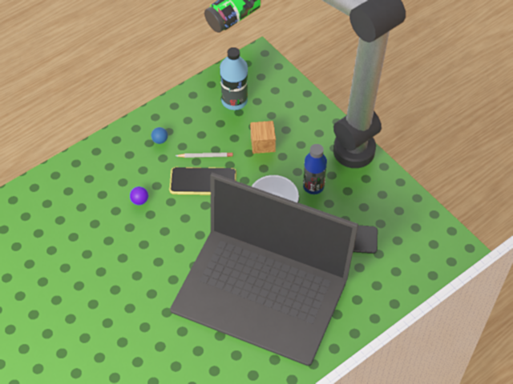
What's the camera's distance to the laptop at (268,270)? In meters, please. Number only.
2.12
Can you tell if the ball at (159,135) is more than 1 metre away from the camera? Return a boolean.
True
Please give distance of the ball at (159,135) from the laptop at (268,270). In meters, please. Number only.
0.44
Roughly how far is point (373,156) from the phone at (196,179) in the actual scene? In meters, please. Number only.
0.42
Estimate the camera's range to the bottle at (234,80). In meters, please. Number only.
2.30
